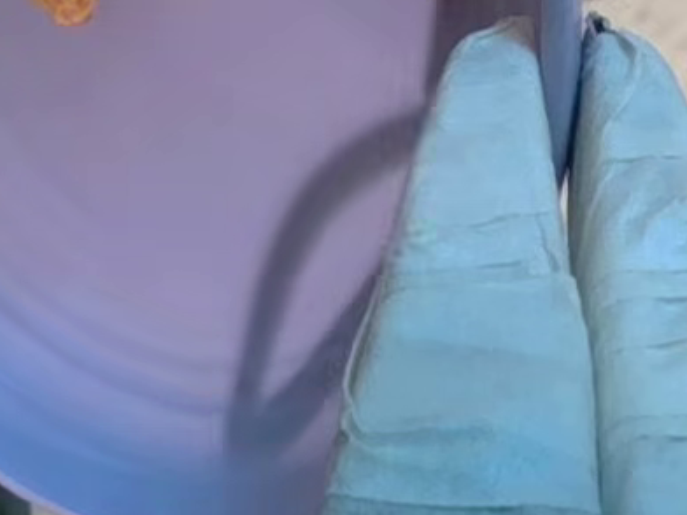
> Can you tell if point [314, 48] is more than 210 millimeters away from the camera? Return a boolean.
False
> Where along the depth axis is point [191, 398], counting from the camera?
Roughly 199 millimeters
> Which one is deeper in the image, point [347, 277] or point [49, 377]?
Point [49, 377]
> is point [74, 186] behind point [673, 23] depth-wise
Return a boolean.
False
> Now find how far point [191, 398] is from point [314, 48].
Roughly 67 millimeters
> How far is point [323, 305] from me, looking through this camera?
Roughly 181 millimeters
